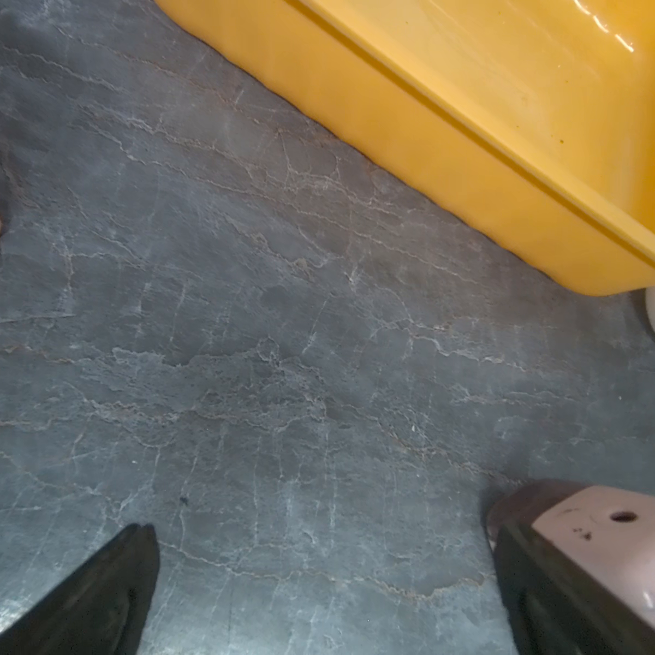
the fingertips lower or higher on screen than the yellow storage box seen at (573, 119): lower
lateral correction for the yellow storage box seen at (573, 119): right
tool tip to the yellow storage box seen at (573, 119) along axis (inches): 9
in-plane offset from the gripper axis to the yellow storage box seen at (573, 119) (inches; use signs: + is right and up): 7, 4
